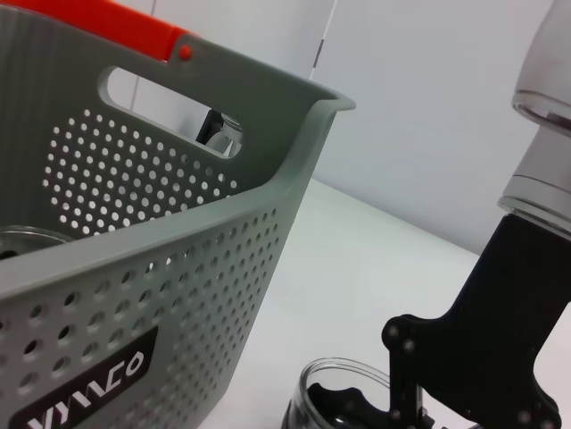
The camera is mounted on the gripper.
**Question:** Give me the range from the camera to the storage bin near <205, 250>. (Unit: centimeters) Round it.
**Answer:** 19 cm.

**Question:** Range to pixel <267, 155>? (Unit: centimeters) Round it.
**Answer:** 32 cm.

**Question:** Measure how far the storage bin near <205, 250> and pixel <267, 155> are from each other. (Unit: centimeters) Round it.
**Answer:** 14 cm.

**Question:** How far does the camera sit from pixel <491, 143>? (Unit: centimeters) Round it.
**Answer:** 77 cm.

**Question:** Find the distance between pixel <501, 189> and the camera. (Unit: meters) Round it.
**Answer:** 0.78 m.

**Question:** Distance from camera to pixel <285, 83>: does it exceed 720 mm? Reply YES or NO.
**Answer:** NO.

